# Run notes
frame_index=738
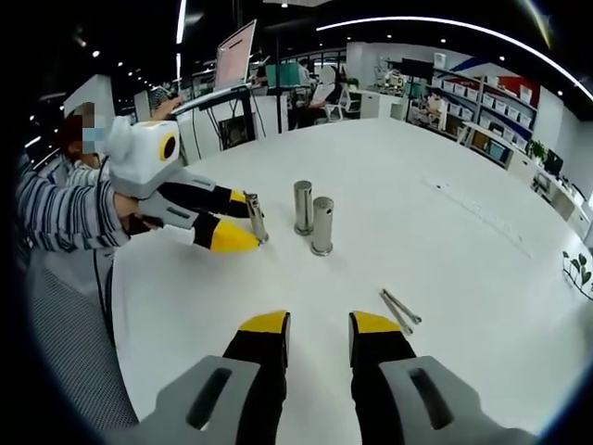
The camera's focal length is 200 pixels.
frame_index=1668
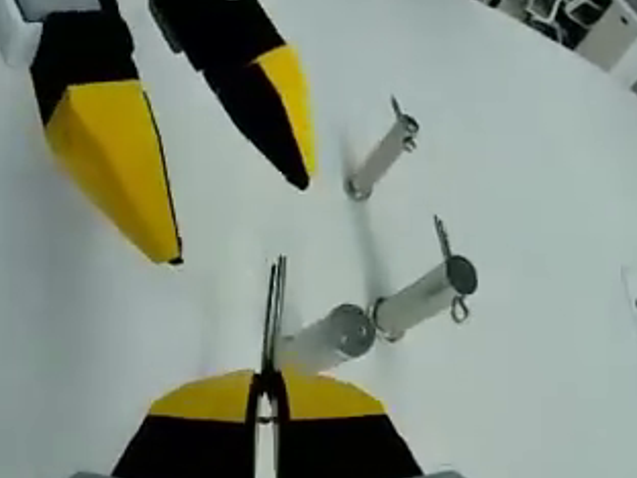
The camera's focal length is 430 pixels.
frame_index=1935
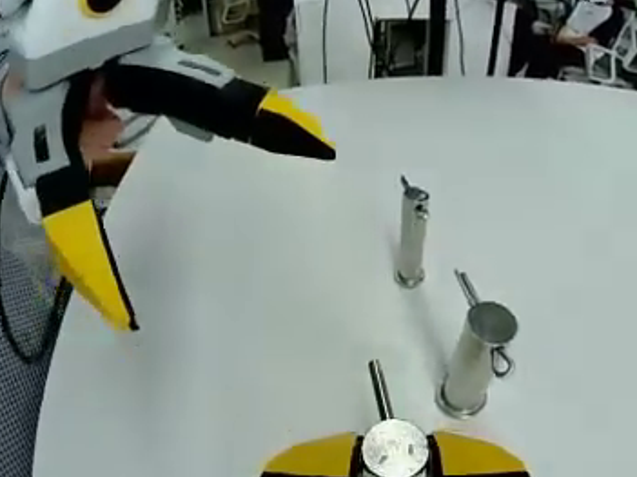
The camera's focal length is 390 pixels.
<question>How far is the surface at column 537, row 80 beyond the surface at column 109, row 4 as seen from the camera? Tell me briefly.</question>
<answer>The gap is 388mm.</answer>
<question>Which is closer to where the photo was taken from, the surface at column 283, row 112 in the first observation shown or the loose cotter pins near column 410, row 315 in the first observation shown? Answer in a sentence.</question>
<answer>It's the loose cotter pins near column 410, row 315 in the first observation shown.</answer>
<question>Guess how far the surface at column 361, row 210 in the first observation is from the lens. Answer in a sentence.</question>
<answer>The surface at column 361, row 210 in the first observation sits about 276mm away.</answer>
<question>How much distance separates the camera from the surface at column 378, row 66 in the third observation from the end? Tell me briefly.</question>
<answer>I'd estimate 3729mm.</answer>
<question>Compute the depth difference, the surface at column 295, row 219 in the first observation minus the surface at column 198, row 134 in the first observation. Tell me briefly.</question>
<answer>Approximately -1269mm.</answer>
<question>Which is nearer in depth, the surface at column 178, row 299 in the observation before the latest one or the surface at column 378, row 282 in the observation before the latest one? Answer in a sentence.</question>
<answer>It looks like the surface at column 178, row 299 in the observation before the latest one is nearer.</answer>
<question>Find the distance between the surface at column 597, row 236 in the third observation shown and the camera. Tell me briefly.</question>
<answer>Its depth is about 240mm.</answer>
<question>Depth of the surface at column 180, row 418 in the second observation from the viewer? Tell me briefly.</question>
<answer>Roughly 85mm from the viewpoint.</answer>
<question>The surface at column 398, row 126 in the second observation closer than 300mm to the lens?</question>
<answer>yes</answer>
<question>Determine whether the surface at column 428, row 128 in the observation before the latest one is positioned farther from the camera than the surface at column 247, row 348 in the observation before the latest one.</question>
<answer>yes</answer>
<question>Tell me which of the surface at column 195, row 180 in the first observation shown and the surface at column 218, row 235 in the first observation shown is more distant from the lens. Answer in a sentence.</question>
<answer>The surface at column 195, row 180 in the first observation shown is farther.</answer>
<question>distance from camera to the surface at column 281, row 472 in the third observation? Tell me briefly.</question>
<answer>It's about 81mm away.</answer>
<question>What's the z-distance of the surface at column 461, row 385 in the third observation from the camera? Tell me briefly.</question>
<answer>That's 146mm.</answer>
